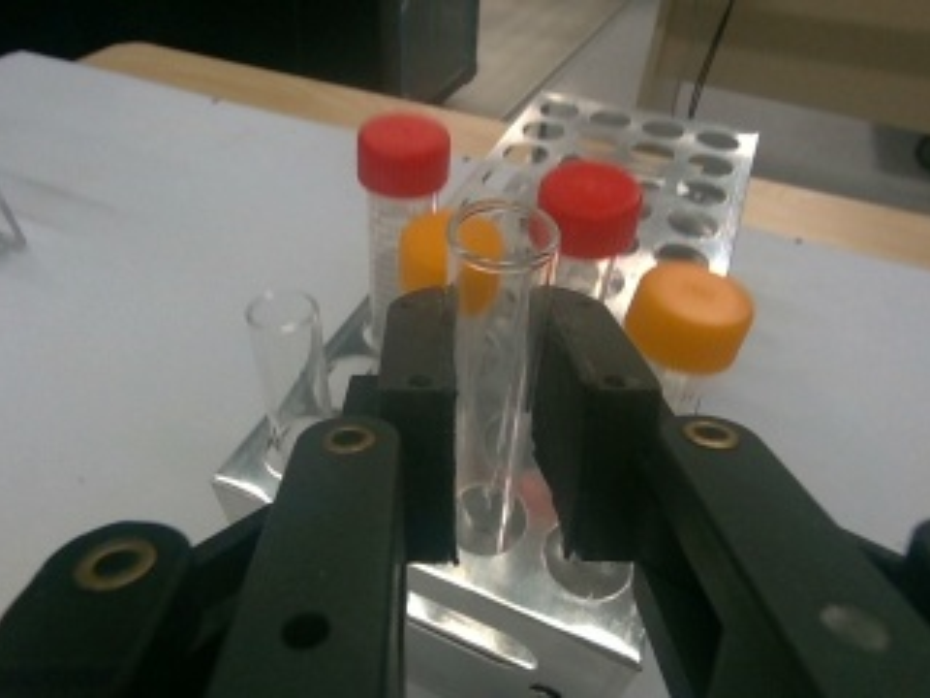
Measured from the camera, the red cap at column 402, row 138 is 0.138 m away.
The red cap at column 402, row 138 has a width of 0.020 m.
